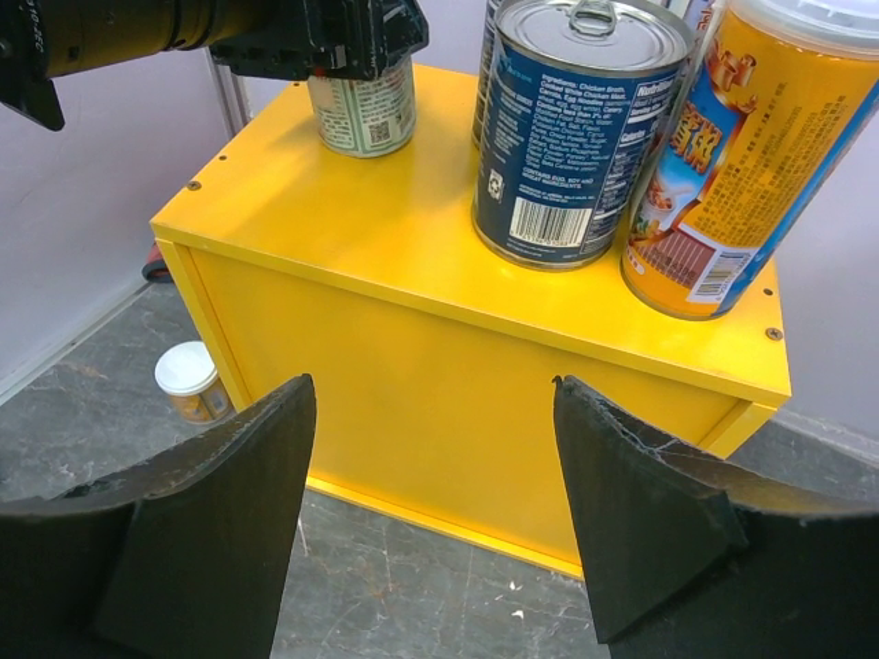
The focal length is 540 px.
- the yellow box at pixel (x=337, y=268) range from camera: 28.5 cm
- the tin at pixel (x=584, y=72) depth estimate: 20.6 cm
- TCP lateral offset to the yellow box: left 5.2 cm
- the tin at pixel (x=584, y=72) offset from gripper (L/R): right 5.8 cm
